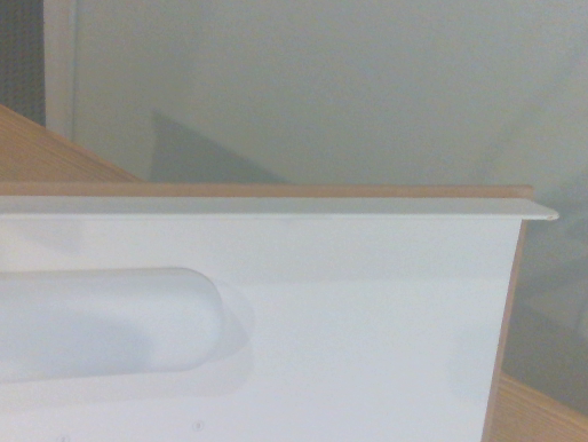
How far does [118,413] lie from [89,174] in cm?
32.1

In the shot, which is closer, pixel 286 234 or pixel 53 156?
pixel 286 234

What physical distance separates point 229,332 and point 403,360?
8.3 cm

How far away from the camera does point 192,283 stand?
26.8 cm

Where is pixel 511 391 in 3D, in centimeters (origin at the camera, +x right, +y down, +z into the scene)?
(17.6, 13.8, 56.6)

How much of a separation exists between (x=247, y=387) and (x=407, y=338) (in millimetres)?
75

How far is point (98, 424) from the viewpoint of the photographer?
27.7 cm

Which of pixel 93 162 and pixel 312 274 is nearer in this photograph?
pixel 312 274

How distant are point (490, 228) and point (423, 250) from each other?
0.104 feet

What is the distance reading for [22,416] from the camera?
26.6 centimetres

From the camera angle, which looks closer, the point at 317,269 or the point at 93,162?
the point at 317,269

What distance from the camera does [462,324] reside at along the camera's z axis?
1.042 ft

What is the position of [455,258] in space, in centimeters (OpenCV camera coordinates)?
(7.1, 1.6, 30.6)

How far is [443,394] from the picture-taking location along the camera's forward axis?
1.066 feet

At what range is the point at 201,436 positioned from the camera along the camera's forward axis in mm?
292

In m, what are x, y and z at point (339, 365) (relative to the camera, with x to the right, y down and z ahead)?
(0.020, 0.064, 0.305)

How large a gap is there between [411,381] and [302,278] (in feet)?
0.25

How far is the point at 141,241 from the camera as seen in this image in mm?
263

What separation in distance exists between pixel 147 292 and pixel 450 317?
139 millimetres

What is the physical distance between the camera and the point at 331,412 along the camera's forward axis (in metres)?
0.31

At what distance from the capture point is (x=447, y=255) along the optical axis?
305mm
